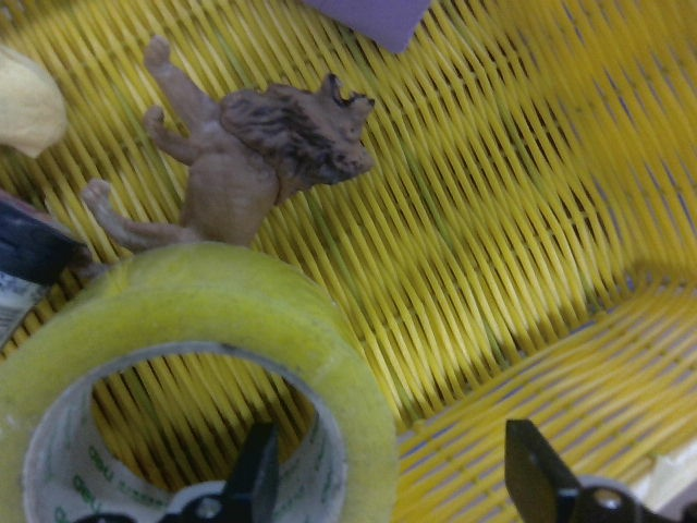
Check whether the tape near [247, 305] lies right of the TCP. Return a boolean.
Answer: False
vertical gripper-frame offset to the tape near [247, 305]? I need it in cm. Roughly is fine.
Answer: Up: 5 cm.
